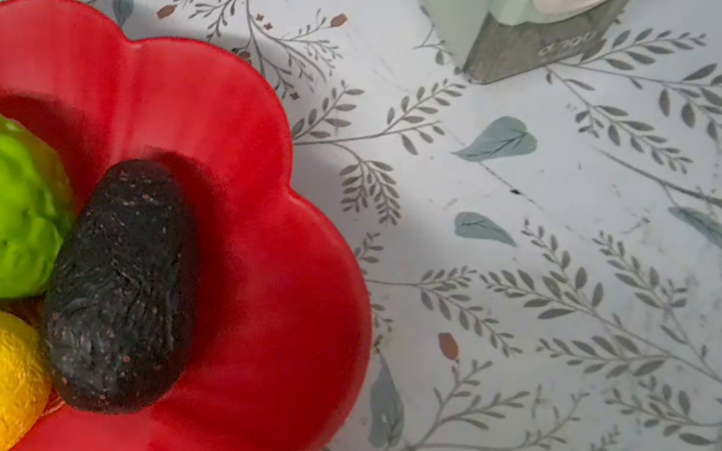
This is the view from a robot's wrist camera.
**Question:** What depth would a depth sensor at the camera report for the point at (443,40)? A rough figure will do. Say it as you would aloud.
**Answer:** Three hundred four millimetres.

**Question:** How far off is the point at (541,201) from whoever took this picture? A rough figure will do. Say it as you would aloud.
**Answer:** Two hundred eighty-four millimetres.

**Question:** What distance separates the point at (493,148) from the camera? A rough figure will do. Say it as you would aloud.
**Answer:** Two hundred ninety millimetres.

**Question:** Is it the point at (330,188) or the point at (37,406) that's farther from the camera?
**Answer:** The point at (330,188).

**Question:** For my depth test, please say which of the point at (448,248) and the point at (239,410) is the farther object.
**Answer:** The point at (448,248).

